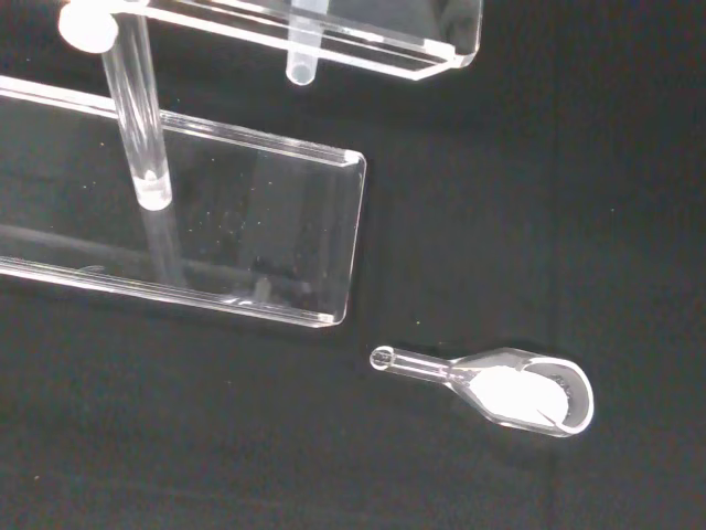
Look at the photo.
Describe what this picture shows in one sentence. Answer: A clear plastic scoop holding something bright white lies on a dark surface, near a clear rectangular tray-like structure with transparent posts and another clear panel at the top.
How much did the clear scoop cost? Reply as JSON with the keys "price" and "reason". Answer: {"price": null, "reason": "The price can't be told from a photo."}
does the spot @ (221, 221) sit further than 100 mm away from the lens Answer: yes
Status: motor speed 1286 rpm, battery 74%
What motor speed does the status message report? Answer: The reported motor speed is 1286 rpm.
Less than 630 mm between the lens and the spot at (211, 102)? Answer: yes
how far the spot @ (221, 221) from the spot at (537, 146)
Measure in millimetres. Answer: 185
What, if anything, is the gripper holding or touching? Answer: No gripper can be made out clearly in this view, so nothing is seen being held.
